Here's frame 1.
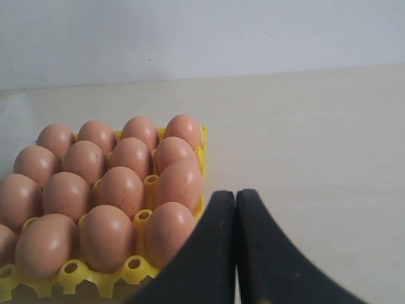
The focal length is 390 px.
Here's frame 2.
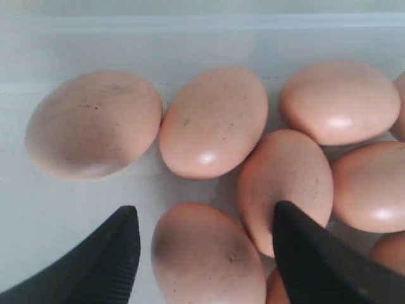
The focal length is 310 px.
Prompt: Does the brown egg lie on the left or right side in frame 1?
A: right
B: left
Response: B

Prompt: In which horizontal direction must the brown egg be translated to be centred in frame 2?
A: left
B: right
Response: B

